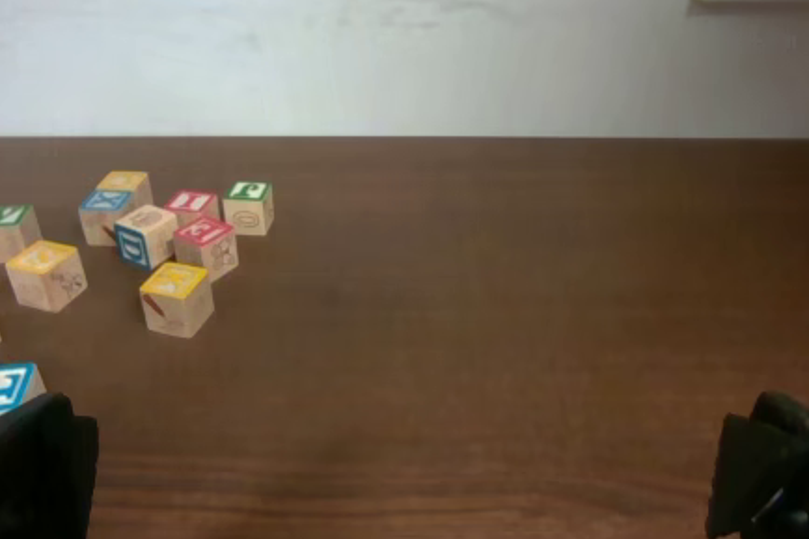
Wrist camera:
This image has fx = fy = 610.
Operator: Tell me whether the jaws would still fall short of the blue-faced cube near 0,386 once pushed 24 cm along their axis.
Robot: No
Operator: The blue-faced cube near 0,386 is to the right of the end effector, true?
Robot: No
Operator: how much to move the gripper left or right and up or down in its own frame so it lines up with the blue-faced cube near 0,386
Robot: Left by 17.8 cm, down by 12.3 cm
